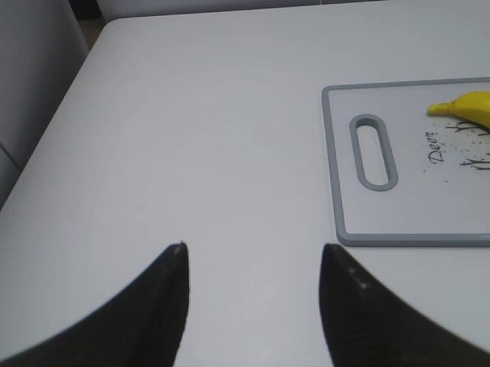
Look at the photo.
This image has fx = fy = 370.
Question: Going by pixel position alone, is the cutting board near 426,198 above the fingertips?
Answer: yes

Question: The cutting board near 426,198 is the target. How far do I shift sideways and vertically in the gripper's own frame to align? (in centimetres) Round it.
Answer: 17 right, 8 down

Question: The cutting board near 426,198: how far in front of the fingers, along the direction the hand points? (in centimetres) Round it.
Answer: 24

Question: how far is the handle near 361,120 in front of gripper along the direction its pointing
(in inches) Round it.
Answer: 14

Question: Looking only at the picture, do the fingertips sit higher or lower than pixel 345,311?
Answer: higher

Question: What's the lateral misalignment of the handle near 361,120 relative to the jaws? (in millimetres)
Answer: 134 right

